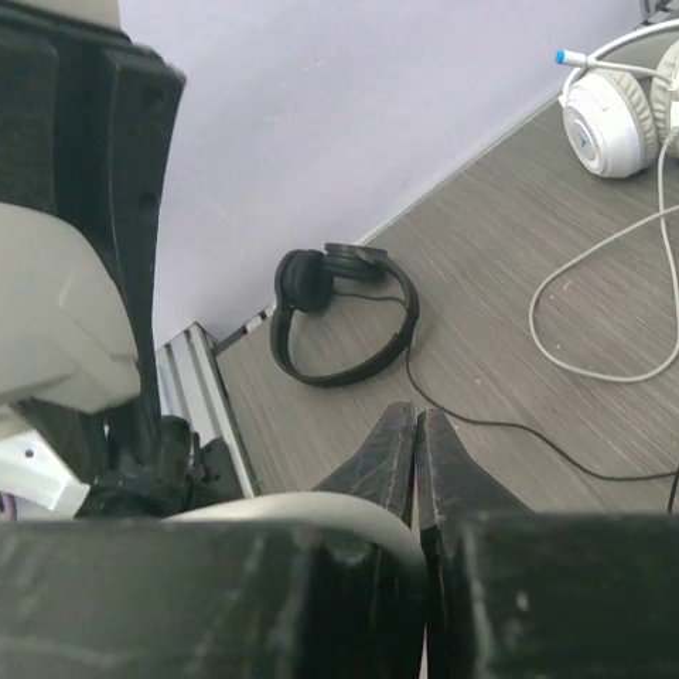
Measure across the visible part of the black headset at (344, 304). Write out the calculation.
Actual size ≈ 14.6 cm
Edge pixels: (344, 245), (344, 385)
Size in pixels = 385 - 245 = 140 px
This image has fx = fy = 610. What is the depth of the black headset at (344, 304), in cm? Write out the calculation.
Distance = focal length · actual size / size in pixels = 610 · 14.6 / 140 = 63.6 cm
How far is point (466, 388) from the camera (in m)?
0.530
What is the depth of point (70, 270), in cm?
12.1
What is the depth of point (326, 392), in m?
0.602
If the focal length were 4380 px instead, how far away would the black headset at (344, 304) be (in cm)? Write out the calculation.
Distance = focal length · actual size / size in pixels = 4380 · 14.6 / 140 = 456.8 cm
